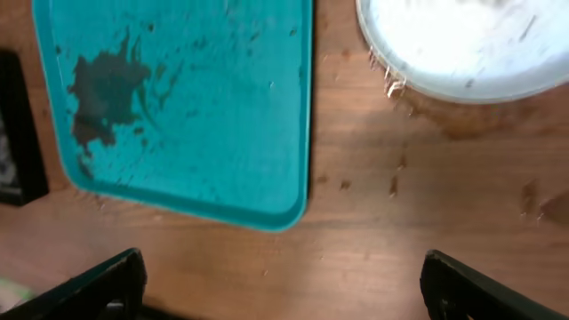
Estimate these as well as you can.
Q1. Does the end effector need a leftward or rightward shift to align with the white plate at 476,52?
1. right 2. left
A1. 1

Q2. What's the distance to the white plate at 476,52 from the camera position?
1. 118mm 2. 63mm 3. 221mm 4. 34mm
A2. 3

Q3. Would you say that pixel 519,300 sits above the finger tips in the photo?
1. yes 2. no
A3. 2

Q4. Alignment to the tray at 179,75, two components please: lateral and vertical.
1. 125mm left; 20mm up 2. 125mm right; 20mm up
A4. 1

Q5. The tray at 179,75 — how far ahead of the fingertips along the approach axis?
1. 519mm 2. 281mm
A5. 2

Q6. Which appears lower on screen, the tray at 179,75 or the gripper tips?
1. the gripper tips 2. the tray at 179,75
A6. 1

